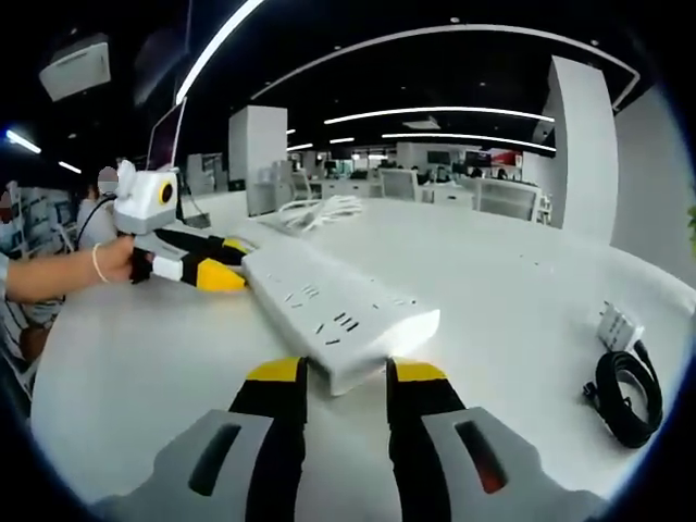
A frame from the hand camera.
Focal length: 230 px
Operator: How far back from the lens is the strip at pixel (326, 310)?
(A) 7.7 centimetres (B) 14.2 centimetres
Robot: B
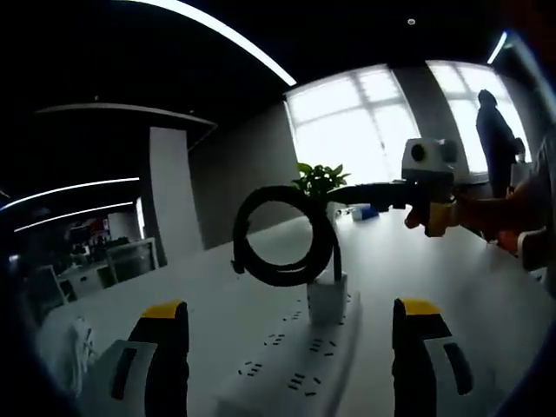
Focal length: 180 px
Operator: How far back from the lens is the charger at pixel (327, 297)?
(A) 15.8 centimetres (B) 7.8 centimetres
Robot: A
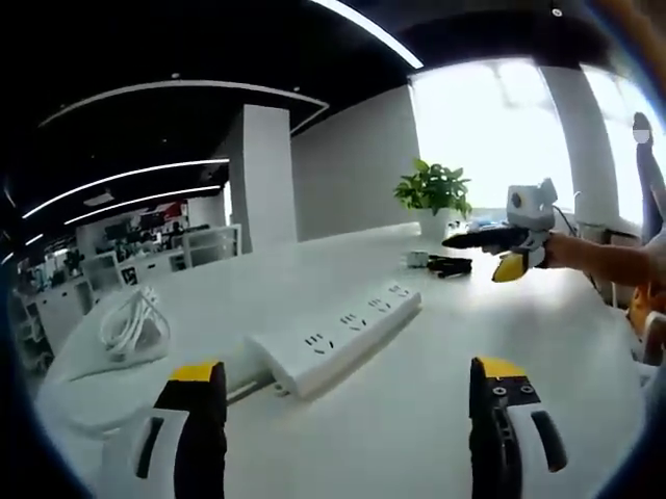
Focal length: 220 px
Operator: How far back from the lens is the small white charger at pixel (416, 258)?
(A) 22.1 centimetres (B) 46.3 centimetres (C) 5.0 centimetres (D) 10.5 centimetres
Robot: B
